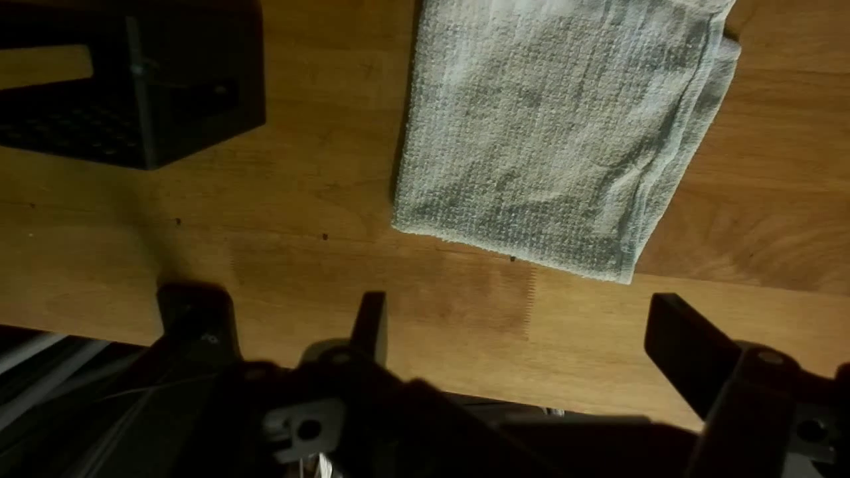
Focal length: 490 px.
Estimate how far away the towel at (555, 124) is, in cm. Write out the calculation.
True size ≈ 20.4 cm
Opposite edges: (406, 104), (699, 145)
Size in pixels = sqrt((699 - 406)^2 + (145 - 104)^2) = 296 px
Distance = focal length * true size / size in pixels = 490 * 20.4 / 296 = 33.8 cm
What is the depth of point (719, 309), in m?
0.39
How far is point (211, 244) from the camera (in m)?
0.45
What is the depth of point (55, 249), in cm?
48.3
